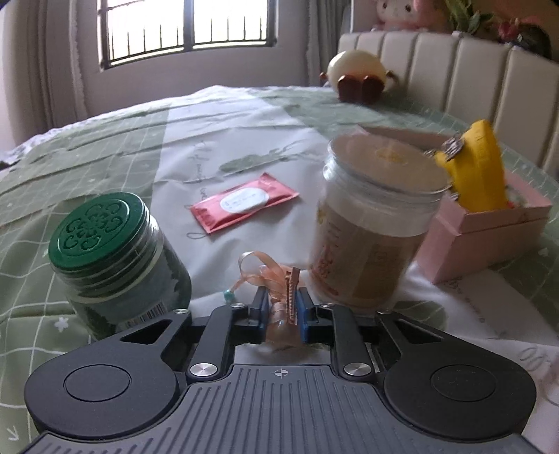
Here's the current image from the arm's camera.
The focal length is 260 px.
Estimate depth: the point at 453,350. 2.3 in.
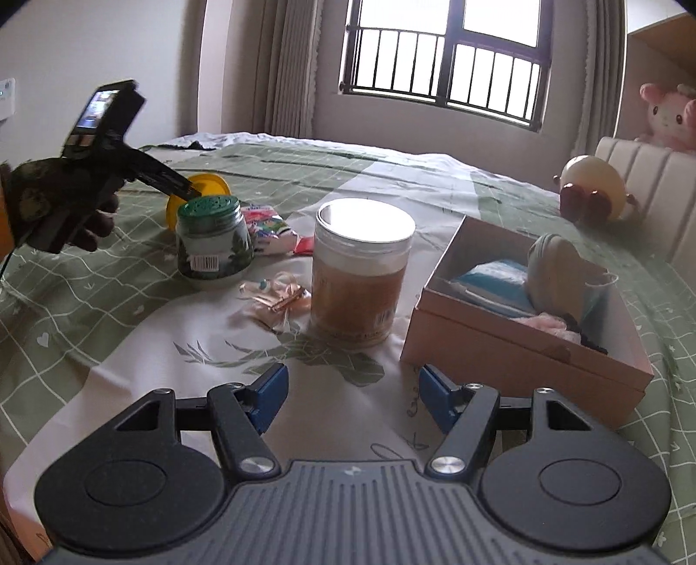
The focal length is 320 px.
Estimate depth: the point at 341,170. 30.9 in.
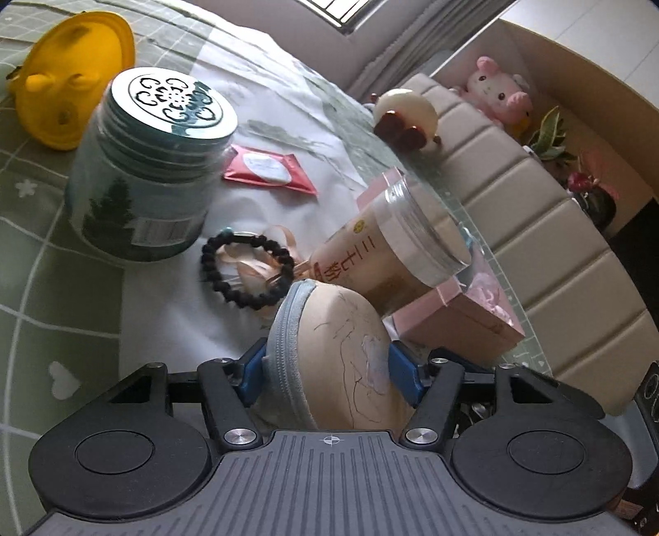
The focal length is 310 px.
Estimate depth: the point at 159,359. 4.5 in.
